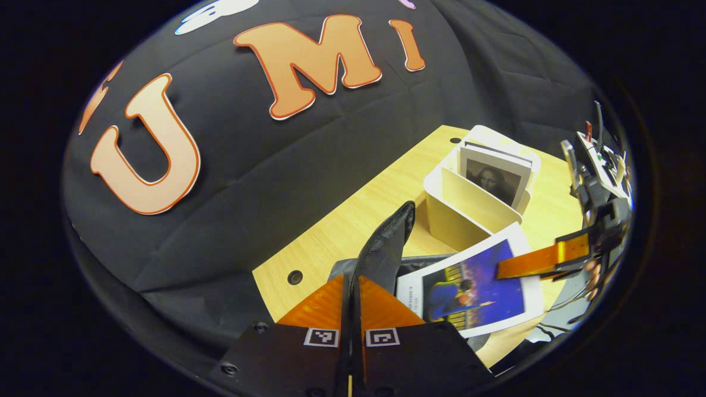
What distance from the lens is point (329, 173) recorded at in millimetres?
624

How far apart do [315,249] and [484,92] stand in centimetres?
141.7

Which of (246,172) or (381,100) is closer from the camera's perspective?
(246,172)

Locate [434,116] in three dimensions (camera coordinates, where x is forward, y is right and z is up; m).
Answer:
(0.892, 0.459, 0.518)

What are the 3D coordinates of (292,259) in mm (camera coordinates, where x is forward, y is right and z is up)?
(623, -216, -249)

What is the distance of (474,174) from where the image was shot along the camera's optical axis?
1.401ft

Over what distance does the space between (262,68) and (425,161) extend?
720mm

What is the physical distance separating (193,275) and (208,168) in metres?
0.443

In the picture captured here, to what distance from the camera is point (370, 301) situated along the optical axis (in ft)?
0.320

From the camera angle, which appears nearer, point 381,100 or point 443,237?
point 443,237

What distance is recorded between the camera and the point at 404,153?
2.808 feet

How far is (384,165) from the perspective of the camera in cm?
80.0

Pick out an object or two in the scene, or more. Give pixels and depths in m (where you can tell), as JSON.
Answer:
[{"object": "blue-covered book", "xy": [472, 294]}, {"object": "schoolbag", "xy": [390, 243]}, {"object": "shelf", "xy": [454, 210], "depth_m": 0.356}]

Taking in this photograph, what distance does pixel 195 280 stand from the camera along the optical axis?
0.433m

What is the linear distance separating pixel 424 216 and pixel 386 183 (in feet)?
0.762

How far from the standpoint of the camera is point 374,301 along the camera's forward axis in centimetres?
9.7

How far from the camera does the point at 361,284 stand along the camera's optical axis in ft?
0.389

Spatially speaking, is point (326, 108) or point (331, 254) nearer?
point (326, 108)
